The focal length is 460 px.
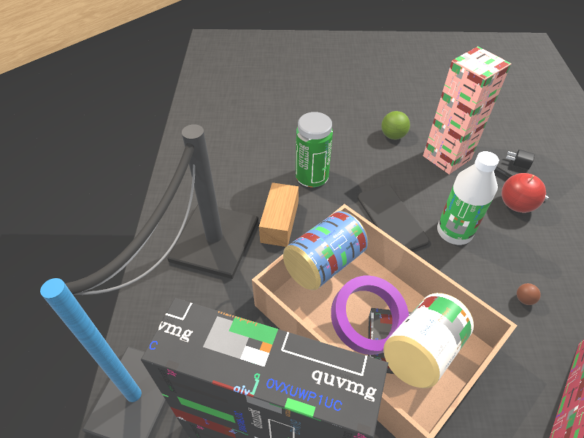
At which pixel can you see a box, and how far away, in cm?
(465,107), 78.5 cm

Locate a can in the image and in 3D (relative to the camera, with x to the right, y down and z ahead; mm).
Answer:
(325, 250), at (45, 42, 636)

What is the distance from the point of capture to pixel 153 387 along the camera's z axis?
0.618 metres

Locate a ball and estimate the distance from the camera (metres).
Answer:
(528, 294), 0.694 metres

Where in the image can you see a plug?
(522,158)

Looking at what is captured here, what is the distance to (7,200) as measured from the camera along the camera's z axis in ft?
6.564

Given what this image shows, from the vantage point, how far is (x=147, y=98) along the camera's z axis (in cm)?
245.5

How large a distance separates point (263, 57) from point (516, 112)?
59.8cm

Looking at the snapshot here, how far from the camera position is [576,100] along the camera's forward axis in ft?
3.419

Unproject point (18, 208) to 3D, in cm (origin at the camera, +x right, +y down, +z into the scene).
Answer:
(-116.1, -4.5, 197.3)

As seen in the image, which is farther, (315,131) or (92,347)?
(315,131)

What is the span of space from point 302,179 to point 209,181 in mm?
236

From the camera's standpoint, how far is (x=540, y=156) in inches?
36.45

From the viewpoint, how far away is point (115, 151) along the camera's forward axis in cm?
219.8

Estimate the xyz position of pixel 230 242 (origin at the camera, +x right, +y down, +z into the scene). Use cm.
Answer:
(-10.2, 3.9, 76.9)

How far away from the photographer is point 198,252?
75.6cm

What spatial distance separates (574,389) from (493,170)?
308mm

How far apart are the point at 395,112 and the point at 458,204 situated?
0.909ft

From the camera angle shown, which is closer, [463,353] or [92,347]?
[92,347]

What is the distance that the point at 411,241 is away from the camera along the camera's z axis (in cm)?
78.1

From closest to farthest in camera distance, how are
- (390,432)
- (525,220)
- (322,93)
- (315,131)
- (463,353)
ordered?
(390,432), (463,353), (315,131), (525,220), (322,93)
